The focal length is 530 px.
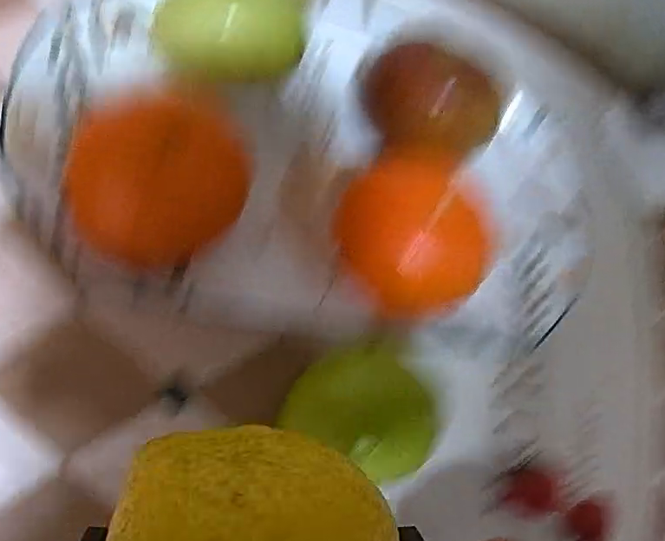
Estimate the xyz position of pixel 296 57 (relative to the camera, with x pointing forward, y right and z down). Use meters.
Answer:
(0.195, -0.011, -0.083)

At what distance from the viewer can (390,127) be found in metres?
0.221

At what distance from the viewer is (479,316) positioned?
245mm

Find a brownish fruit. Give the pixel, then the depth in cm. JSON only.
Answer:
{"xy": [431, 96], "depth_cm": 20.6}

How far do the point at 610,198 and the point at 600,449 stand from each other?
177 millimetres

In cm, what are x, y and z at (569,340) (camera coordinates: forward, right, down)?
(29.4, 14.2, 3.4)

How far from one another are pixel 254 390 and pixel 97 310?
2.72 inches

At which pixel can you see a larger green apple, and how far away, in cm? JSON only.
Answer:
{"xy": [361, 408], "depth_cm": 17.3}

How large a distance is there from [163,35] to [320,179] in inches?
3.58

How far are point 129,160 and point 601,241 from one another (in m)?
0.305

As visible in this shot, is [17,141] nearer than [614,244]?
Yes

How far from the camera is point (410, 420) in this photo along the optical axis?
0.176 metres

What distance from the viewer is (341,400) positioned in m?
0.175

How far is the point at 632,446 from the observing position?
309 mm

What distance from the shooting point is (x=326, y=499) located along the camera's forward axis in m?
0.088

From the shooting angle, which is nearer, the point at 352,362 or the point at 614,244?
the point at 352,362

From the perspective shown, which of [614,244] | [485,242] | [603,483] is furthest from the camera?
[614,244]

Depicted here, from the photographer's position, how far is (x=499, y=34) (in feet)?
1.120

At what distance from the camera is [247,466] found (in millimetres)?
88

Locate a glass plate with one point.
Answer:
(548, 291)
